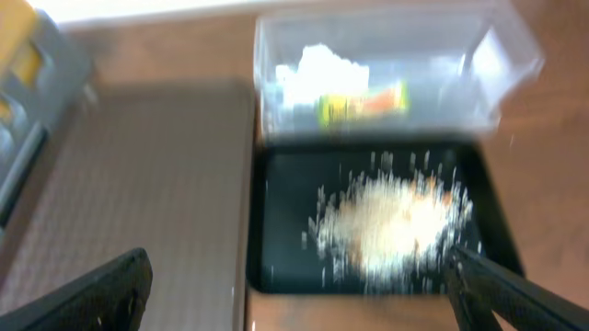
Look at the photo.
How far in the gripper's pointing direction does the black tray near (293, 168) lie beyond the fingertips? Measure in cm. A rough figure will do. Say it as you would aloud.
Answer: Twenty-eight centimetres
